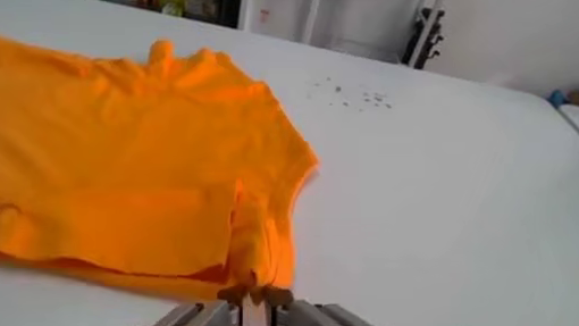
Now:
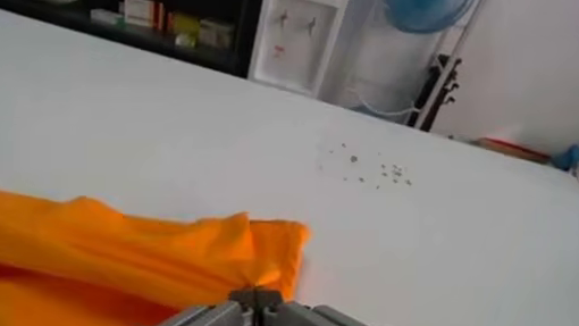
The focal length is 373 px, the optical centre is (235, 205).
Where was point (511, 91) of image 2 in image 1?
[495, 41]
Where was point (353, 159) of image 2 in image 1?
[337, 89]
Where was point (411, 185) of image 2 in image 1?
[392, 108]
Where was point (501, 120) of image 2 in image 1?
[486, 72]
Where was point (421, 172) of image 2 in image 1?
[400, 97]
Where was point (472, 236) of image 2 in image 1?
[445, 144]
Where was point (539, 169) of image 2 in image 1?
[510, 93]
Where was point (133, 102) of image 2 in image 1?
[133, 51]
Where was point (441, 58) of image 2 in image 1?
[424, 12]
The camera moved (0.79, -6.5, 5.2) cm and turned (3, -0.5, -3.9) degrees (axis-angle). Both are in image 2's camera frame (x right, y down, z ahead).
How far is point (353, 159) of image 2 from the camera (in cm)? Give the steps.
Match in image 1: (337, 89)
Lens distortion: small
Without the rotation = (337, 89) rotated by (-3, 0.5, 3.9) degrees = (346, 117)
Shift in y = 117 - 159 = -42 px
Pixels from centre = 117 - 205 = -88 px
Depth = (focal length * move down - pixels from centre * move ahead) / shift = (373 * (-6.5) - (-88) * 5.2) / (-42) = (-2424.5 - (-457.6)) / (-42) = -1966.9 / (-42) = 46.8 cm
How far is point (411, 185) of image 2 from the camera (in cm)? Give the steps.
Match in image 1: (392, 108)
Lens distortion: small
Without the rotation = (392, 108) rotated by (-3, 0.5, 3.9) degrees = (400, 139)
Shift in y = 139 - 185 = -46 px
Pixels from centre = 139 - 205 = -66 px
Depth = (focal length * move down - pixels from centre * move ahead) / shift = (373 * (-6.5) - (-66) * 5.2) / (-46) = (-2424.5 - (-343.2)) / (-46) = -2081.3 / (-46) = 45.2 cm
